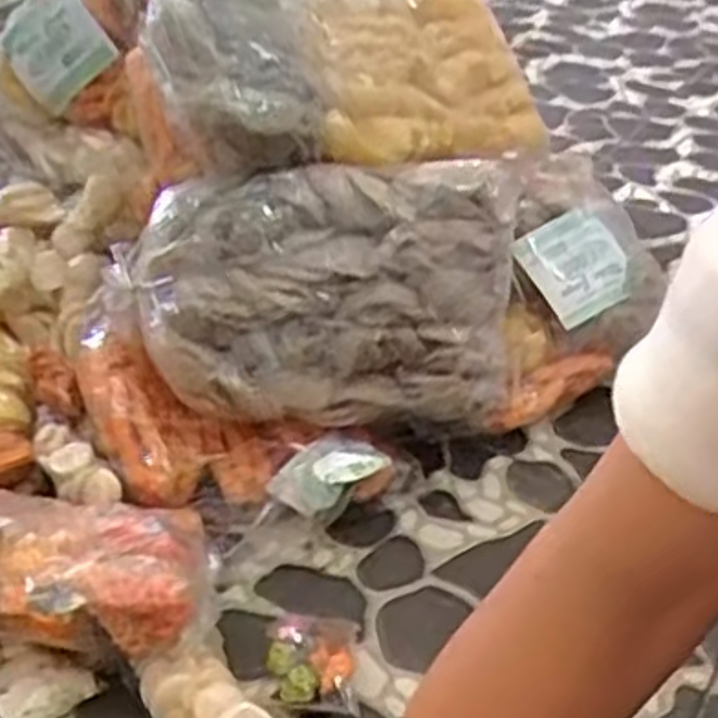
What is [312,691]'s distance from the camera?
2.003 ft

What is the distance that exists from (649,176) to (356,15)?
48.7 centimetres

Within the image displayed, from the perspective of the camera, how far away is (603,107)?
1.308 m

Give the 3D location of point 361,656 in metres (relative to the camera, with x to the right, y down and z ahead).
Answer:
(0.002, 0.189, 0.647)

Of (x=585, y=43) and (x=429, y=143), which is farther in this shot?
(x=585, y=43)

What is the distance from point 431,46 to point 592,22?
774 millimetres

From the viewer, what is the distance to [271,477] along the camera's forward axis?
742 mm

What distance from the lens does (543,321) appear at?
0.837 meters

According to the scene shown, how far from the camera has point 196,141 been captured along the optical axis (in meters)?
0.726

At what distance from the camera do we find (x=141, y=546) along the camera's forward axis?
2.098 feet

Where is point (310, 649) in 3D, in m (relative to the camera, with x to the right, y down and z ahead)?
(-0.030, 0.178, 0.625)

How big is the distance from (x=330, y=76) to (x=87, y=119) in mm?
243

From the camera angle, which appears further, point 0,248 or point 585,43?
point 585,43

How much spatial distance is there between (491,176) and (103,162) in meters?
0.345

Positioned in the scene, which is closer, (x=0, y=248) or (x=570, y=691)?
(x=570, y=691)

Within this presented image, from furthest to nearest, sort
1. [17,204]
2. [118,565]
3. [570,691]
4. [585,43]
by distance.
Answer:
[585,43], [17,204], [118,565], [570,691]

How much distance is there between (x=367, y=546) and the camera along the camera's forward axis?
2.379 feet

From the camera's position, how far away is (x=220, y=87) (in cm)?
70.3

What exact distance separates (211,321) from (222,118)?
5.39 inches

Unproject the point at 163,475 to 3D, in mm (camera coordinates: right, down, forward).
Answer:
(-135, 81, 720)

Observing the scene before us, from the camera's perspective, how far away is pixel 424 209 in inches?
29.00

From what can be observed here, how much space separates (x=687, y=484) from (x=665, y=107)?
1141mm

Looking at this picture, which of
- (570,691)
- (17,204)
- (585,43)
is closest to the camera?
(570,691)
